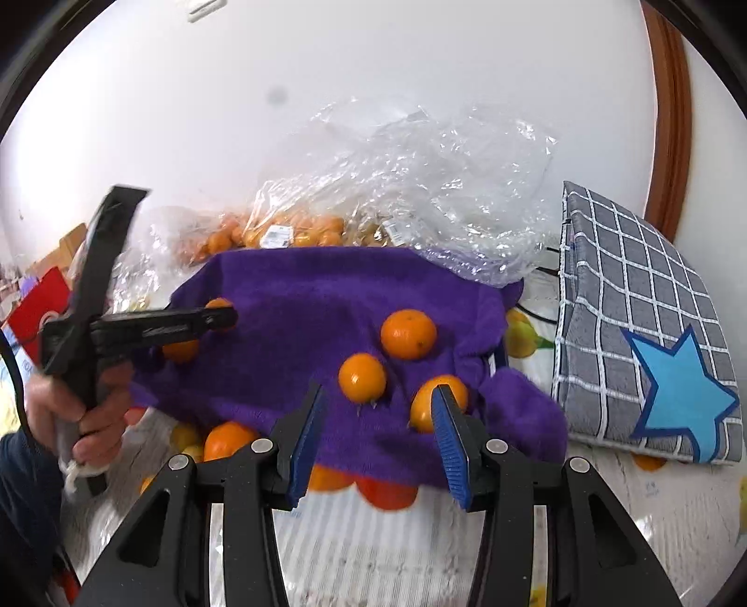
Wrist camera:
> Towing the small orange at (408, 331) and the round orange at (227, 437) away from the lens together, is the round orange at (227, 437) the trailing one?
yes
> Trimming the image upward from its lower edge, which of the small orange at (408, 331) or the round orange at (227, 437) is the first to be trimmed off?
the round orange
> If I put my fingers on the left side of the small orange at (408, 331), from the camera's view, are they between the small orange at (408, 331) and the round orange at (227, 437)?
yes
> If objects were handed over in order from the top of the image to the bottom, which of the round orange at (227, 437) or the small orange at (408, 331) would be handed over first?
the small orange
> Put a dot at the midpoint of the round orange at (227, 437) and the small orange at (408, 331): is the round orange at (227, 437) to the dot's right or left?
left
